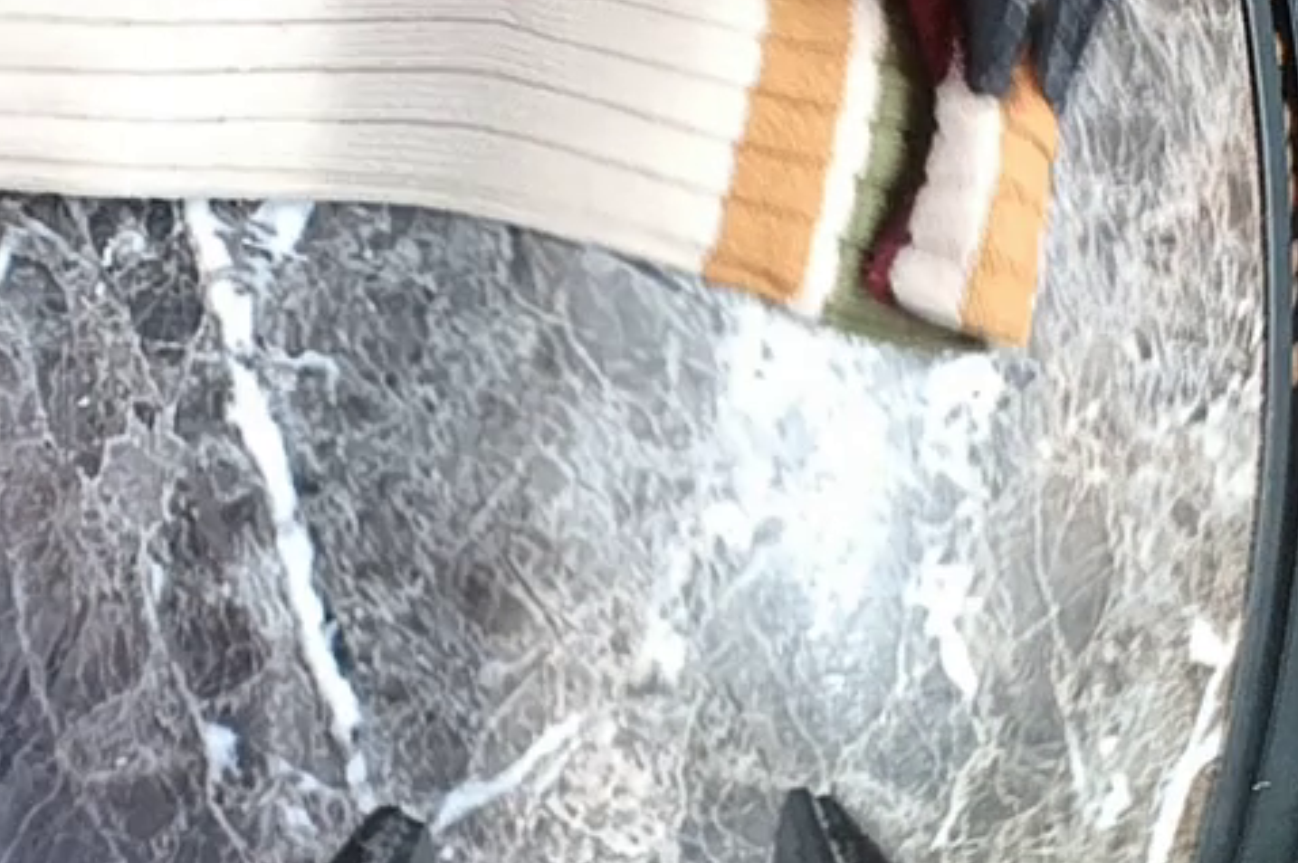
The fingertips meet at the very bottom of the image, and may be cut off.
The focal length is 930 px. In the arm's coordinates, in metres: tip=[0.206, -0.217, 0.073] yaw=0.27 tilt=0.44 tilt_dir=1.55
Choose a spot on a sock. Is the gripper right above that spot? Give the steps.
Sock: pixel (484, 6)
Going straight down, the gripper lands at: (556, 666)
Gap right in the picture ≈ -0.010 m
Gap up in the picture ≈ 0.113 m
Picture right, in the arm's axes = (cos(yaw), sin(yaw)) = (cos(0.27), sin(0.27)) = (0.964, 0.267)
Picture up, in the arm's axes = (-sin(yaw), cos(yaw)) = (-0.267, 0.964)
Move = gap right × picture right + gap up × picture up = -0.010 × (0.964, 0.267) + 0.113 × (-0.267, 0.964) = (-0.040, 0.106) m
Target = tip + move = (0.206, -0.217) + (-0.040, 0.106) = (0.166, -0.111) m
Length of the move = √((-0.040)² + 0.106²) = 0.113 m
Lined up (within 0.02 m)? 0.113 ≥ 0.02, so no
